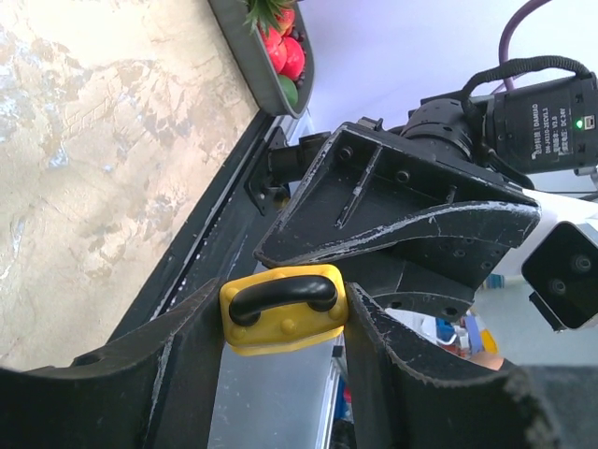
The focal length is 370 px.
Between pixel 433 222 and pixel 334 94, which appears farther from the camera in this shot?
pixel 334 94

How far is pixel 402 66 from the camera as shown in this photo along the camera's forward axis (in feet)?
2.559

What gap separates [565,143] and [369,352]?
19.8cm

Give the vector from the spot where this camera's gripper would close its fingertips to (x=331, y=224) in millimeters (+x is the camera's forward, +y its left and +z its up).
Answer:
(6, -19, 25)

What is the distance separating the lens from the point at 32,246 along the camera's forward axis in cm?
27.4

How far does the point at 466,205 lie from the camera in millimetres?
152

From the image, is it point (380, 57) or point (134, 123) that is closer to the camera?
point (134, 123)

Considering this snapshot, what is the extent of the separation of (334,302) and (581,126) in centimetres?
17.9

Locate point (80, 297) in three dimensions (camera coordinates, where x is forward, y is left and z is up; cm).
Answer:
(30.6, 19.0, -6.0)

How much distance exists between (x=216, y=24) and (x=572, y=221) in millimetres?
549

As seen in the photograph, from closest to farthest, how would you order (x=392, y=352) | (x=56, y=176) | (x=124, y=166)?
(x=392, y=352) < (x=56, y=176) < (x=124, y=166)

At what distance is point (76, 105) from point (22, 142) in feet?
0.208

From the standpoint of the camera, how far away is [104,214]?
336 millimetres

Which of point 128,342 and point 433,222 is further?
point 433,222

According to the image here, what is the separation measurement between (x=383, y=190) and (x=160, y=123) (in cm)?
33.5

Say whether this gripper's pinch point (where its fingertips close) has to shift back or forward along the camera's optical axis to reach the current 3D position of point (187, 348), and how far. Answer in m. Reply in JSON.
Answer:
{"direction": "back", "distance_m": 0.058}

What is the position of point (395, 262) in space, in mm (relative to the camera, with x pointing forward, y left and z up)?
(204, -51, -20)

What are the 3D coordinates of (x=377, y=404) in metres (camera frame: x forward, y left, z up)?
(0.069, -0.014, -0.034)

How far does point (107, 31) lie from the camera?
35.9 centimetres

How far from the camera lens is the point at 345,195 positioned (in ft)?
0.543

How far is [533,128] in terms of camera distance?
0.210 m

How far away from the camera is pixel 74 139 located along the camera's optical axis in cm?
31.5

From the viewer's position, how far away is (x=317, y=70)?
2.695ft

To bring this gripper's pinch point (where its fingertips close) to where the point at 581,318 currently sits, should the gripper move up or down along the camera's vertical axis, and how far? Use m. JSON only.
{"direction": "down", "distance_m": 0.019}

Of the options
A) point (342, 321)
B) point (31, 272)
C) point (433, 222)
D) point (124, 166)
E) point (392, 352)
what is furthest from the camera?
point (124, 166)

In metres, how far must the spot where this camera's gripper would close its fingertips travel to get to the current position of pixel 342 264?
0.053

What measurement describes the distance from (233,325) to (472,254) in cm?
12.9
